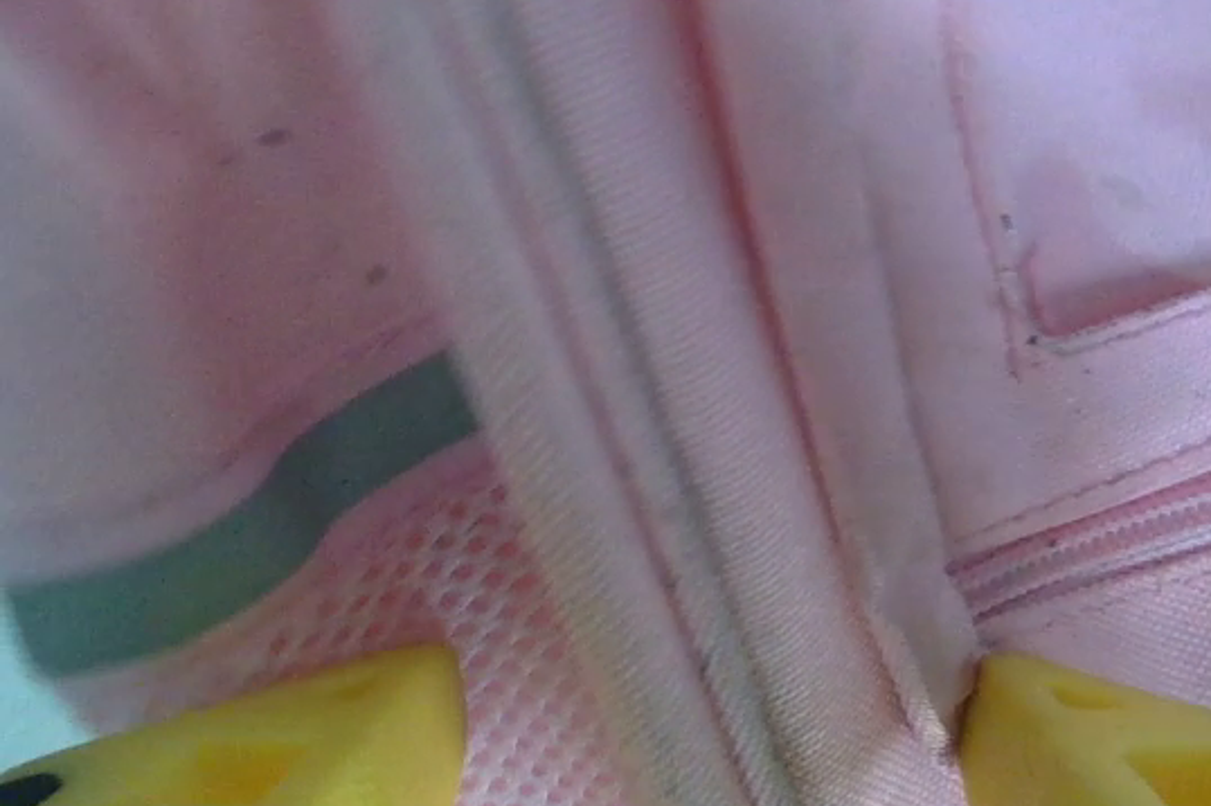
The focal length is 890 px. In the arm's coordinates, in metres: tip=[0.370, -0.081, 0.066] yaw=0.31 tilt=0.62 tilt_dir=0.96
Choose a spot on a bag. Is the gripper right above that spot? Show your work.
Bag: pixel (1126, 160)
Where the gripper would land: (713, 693)
Gap right in the picture: about 0.042 m
Gap up in the picture: about 0.057 m
Picture right, in the arm's axes = (cos(yaw), sin(yaw)) = (cos(0.31), sin(0.31)) = (0.952, 0.305)
Picture up, in the arm's axes = (-sin(yaw), cos(yaw)) = (-0.305, 0.952)
Move = gap right * picture right + gap up * picture up = 0.042 * (0.952, 0.305) + 0.057 * (-0.305, 0.952) = (0.023, 0.067) m
Target = tip + move = (0.370, -0.081) + (0.023, 0.067) = (0.393, -0.014) m
Distance to move = sqrt(0.023^2 + 0.067^2) = 0.071 m
Lined up (within 0.02 m)? 0.071 >= 0.02, so no
